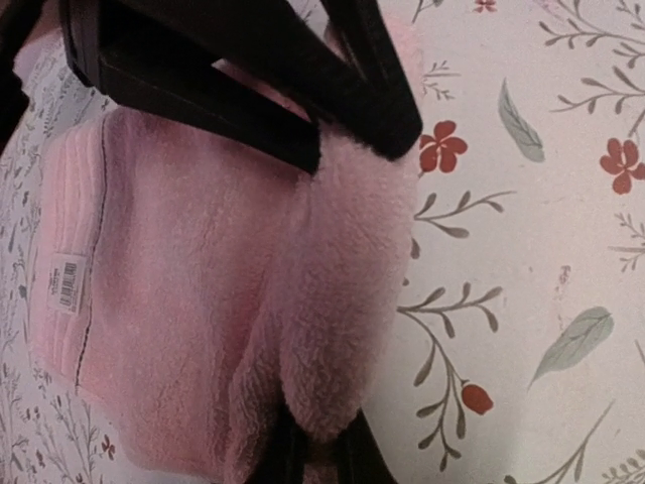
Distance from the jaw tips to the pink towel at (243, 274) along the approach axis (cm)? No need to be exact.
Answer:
around 3 cm
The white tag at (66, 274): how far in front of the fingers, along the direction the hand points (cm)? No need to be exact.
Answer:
around 8 cm
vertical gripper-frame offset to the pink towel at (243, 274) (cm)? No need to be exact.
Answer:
up by 3 cm
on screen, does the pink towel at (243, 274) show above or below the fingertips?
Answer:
above
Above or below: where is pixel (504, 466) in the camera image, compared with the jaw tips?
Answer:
below
